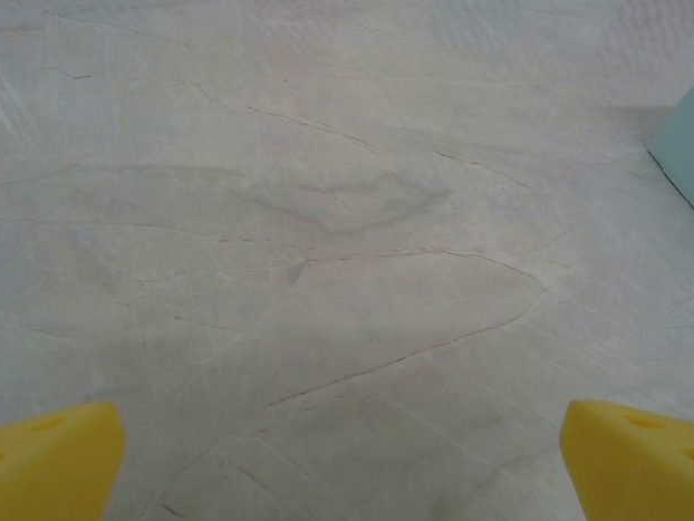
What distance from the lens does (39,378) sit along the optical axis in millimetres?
141

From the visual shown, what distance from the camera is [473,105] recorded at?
25.2 cm

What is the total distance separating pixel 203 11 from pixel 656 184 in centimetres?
29.3

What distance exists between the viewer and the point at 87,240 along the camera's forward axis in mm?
175

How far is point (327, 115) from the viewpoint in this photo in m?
0.235

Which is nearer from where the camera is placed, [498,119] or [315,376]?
[315,376]

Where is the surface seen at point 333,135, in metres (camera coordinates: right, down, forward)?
(-0.007, -0.064, 0.226)

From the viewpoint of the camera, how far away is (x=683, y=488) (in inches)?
2.52

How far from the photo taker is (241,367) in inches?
5.90

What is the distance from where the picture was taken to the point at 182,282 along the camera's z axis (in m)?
0.167

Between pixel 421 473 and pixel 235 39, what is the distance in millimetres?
264

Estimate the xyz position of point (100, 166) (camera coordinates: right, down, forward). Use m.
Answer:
(-0.114, -0.043, 0.199)

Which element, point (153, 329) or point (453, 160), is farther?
point (453, 160)

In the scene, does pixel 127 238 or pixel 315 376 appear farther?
pixel 127 238

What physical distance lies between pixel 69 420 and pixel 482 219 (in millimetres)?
172

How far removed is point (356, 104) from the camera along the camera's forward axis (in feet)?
0.798

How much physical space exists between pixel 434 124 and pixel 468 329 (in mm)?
123
